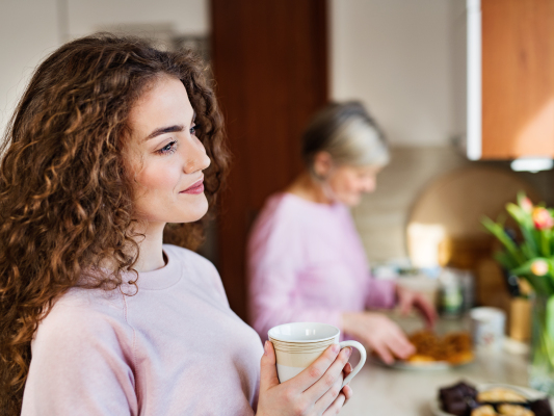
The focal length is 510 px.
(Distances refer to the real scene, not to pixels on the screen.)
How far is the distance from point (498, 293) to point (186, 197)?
1613 millimetres

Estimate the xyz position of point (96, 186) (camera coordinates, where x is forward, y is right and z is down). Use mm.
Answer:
(698, -247, -29)

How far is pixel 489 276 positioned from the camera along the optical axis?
2.16 metres

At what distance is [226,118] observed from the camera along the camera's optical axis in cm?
254

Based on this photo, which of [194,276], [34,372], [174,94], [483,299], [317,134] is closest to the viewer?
[34,372]

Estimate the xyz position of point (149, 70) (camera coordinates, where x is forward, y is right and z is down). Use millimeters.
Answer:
(751, -188, -202)

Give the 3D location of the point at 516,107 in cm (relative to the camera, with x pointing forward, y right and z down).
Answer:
(163, 75, -32)

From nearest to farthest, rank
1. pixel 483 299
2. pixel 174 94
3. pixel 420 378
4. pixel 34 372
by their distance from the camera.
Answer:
pixel 34 372
pixel 174 94
pixel 420 378
pixel 483 299

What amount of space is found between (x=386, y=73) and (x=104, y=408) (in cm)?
200

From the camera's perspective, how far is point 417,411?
3.99 feet

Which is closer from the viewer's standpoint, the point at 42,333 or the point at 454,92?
the point at 42,333

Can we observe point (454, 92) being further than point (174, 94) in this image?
Yes

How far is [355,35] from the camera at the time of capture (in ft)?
7.52

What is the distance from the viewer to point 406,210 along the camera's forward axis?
2352 mm

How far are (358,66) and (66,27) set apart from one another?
139cm

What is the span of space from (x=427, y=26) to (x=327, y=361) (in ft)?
6.47

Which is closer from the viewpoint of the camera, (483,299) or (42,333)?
(42,333)

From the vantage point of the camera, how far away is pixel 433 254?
233 cm

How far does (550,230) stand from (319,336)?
87 centimetres

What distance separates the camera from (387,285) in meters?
1.87

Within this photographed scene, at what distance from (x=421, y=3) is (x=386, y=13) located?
157 mm

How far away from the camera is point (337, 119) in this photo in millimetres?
1669

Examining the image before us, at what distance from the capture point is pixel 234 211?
8.45ft
